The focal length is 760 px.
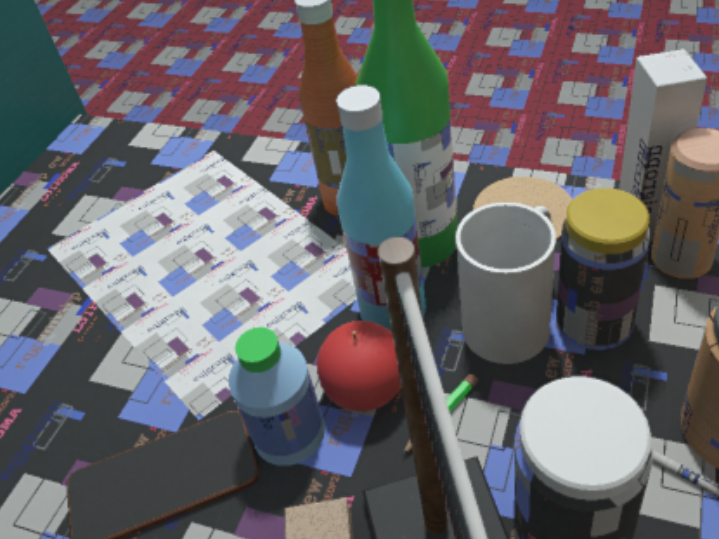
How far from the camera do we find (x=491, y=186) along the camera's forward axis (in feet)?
2.572

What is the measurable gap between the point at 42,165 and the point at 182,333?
35.0cm

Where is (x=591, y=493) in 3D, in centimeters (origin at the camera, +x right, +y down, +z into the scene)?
(12.5, 12.0, 41.3)

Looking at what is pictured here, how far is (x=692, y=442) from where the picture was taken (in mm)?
558

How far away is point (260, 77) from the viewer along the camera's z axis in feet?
6.986

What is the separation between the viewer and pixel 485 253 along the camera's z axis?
64.4cm

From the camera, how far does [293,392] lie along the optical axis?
0.551 metres

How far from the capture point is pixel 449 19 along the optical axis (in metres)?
2.210

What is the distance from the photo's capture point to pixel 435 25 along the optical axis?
2200mm

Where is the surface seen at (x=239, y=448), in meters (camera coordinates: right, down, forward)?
(-0.093, 0.139, 0.614)

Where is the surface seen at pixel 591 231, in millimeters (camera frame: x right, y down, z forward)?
(169, -28, 549)

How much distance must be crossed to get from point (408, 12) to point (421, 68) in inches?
1.74

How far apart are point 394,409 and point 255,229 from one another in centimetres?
26.5

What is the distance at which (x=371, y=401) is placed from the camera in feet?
1.949

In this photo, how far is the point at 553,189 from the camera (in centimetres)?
76.8
